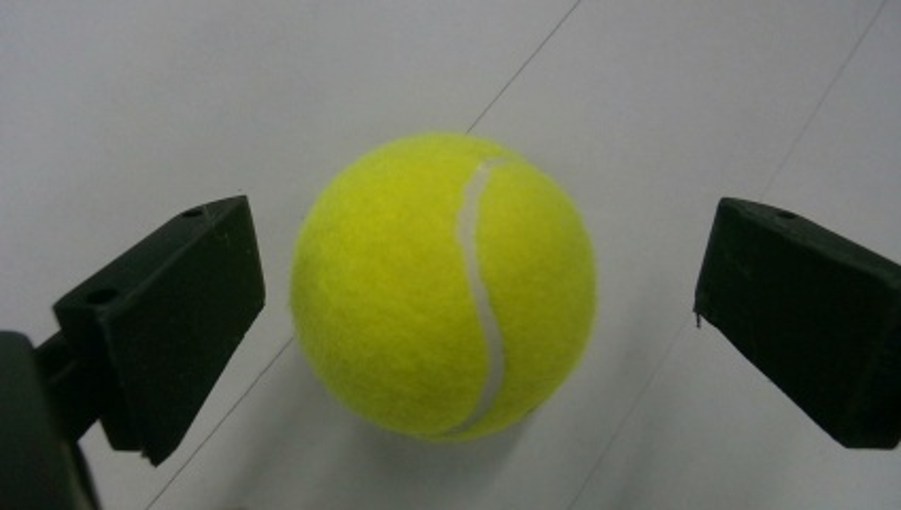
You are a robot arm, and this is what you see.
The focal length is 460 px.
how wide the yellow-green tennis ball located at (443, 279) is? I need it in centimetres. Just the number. 5.8
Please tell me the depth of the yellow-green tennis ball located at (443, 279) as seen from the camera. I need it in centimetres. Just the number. 7.3
